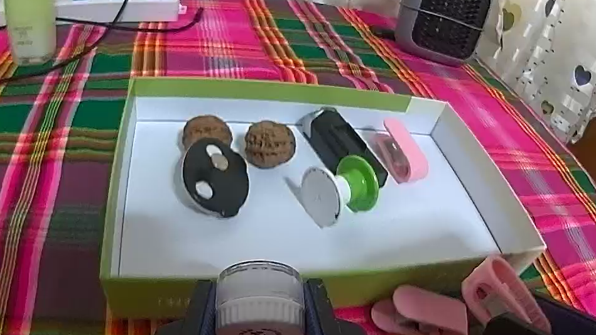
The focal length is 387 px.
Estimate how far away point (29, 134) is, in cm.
23.1
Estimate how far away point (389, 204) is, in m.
0.237
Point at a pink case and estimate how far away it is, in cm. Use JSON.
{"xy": [407, 149], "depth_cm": 24.4}
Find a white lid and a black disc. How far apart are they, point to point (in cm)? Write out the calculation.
White lid: pixel (257, 300), depth ≈ 10.4 cm
Black disc: pixel (213, 178), depth ≈ 20.3 cm
Offset in the image plane ≈ 4.3 cm
Depth offset = 20.3 - 10.4 = 9.9 cm
Distance = √(offset in the image plane² + depth offset²) = √(4.3² + 9.9²) = 10.8 cm
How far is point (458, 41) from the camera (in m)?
0.410
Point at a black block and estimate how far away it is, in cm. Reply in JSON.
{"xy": [341, 139], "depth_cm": 23.9}
